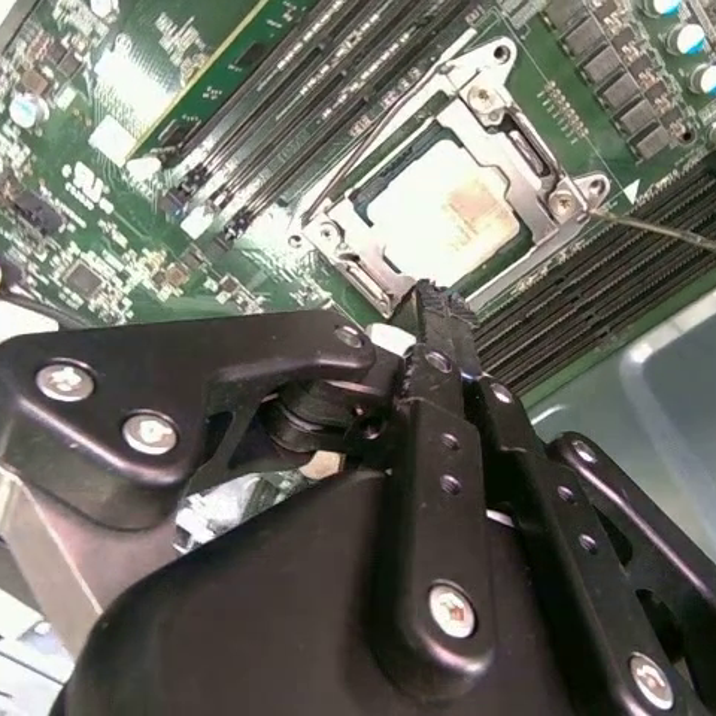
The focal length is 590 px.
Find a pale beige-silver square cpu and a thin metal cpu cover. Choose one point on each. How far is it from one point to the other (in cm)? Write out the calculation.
Pale beige-silver square cpu: pixel (439, 211), depth ≈ 20.4 cm
Thin metal cpu cover: pixel (364, 257), depth ≈ 21.4 cm
Difference across the image ≈ 3.0 cm
Depth difference = 21.4 − 20.4 = 1.0 cm
Straight-line distance = √(difference across the image² + depth difference²) = √(3.0² + 1.0²) = 3.2 cm
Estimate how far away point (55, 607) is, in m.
0.064
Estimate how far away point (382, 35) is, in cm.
18.2
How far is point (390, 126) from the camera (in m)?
0.196
